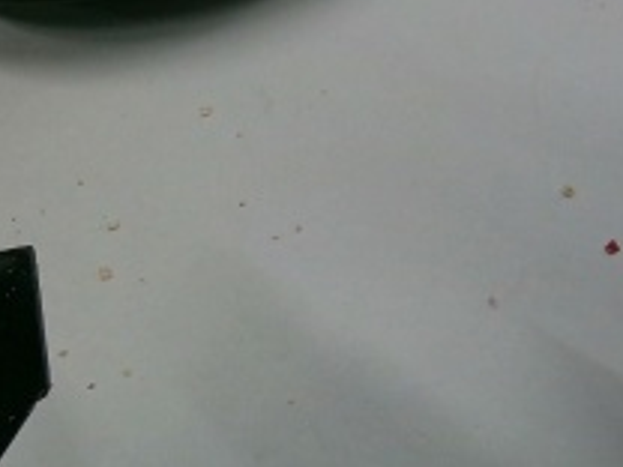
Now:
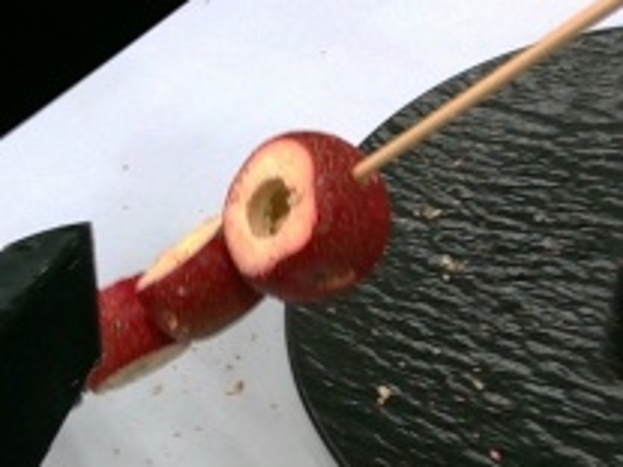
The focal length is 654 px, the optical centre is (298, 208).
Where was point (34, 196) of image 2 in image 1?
out of view
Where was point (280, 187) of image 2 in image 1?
out of view
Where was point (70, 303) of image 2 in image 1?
on the gripper
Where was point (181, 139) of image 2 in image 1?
out of view
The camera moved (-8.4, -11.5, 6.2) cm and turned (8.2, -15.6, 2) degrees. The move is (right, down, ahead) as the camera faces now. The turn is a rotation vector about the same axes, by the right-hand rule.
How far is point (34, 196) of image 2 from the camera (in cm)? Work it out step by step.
In image 1: out of view, so can't triangulate
Depth ≈ 41.7 cm
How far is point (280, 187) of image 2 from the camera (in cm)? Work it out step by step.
In image 1: out of view, so can't triangulate
Depth ≈ 9.9 cm
